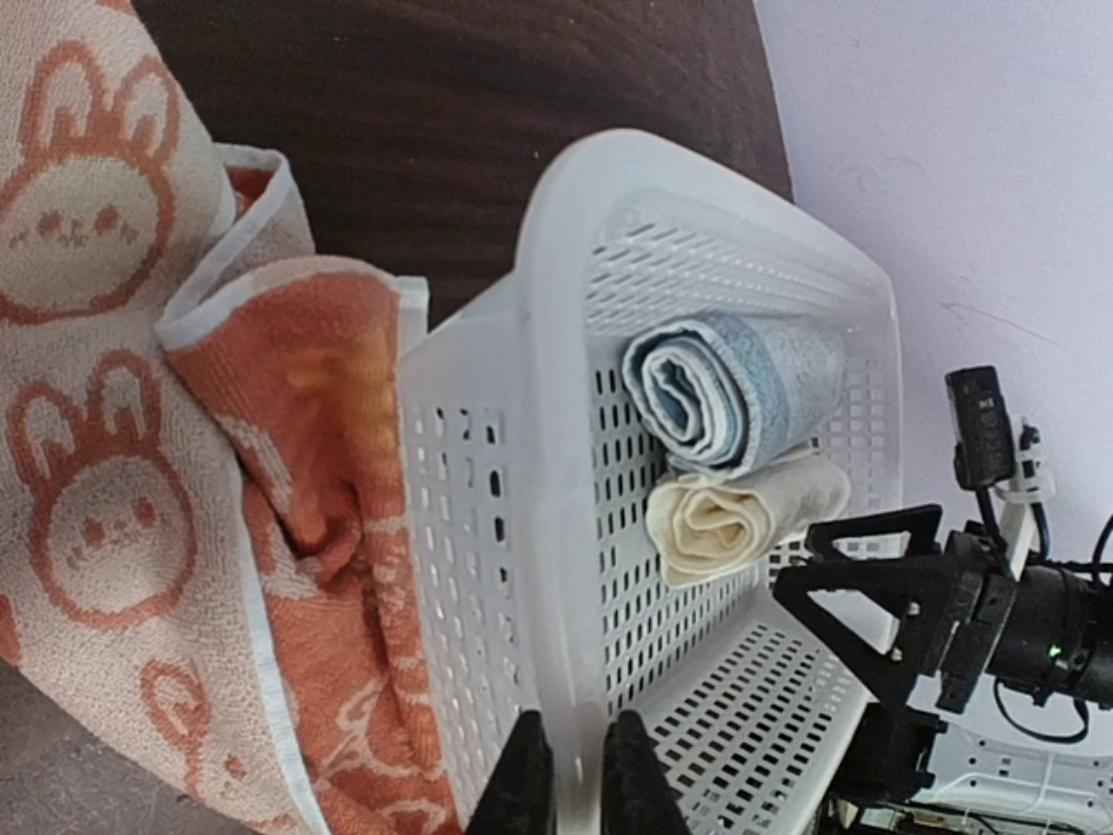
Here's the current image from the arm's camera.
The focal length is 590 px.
Relative to the towel at (733,390), is the camera's pointing error a leftward one?
1. no
2. yes
2.
To tow the cloth at (206,574) closer to the centre of the photo, which side of it should the rope be tied to, left or right?
1. left
2. right
2.
Where would you grab the cloth at (206,574), its right or left side, to pull it in toward the middle of the image?
1. left
2. right
2.
